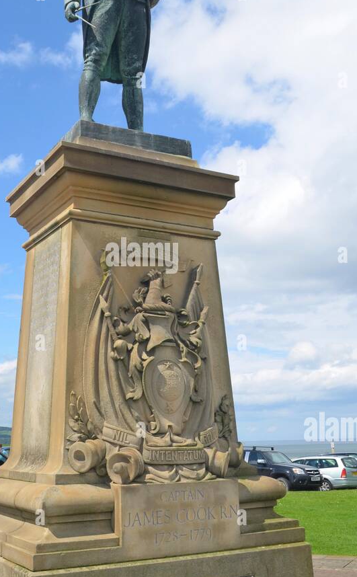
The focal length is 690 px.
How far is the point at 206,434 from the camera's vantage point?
469 cm

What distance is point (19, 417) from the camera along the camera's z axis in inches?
201

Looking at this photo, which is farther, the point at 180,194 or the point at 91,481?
the point at 180,194

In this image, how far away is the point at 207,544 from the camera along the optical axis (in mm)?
4394

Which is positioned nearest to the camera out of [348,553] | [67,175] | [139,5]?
[67,175]

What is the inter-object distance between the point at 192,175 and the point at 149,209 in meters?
0.43

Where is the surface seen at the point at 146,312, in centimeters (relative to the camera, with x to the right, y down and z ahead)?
(-22, 16, 469)

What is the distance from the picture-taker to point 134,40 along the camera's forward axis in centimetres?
543

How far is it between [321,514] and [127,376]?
12.2 metres

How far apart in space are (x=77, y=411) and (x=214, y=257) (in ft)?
5.38

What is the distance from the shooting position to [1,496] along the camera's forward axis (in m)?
4.42

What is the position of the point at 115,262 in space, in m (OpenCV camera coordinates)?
(-0.43, -0.18, 4.68)

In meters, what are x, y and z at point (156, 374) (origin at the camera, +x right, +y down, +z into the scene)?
(-0.15, 0.57, 4.58)

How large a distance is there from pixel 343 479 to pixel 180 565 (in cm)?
2044

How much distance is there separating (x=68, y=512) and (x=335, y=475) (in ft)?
68.8

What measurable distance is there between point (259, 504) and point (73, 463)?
4.65 ft

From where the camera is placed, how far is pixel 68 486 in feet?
13.3

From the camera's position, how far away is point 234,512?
456 cm

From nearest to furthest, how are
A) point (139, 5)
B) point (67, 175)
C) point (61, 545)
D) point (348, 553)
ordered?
1. point (61, 545)
2. point (67, 175)
3. point (139, 5)
4. point (348, 553)

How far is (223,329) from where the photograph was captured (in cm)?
512

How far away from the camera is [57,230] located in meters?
4.85

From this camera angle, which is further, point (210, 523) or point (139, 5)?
point (139, 5)

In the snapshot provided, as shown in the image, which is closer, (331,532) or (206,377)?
(206,377)
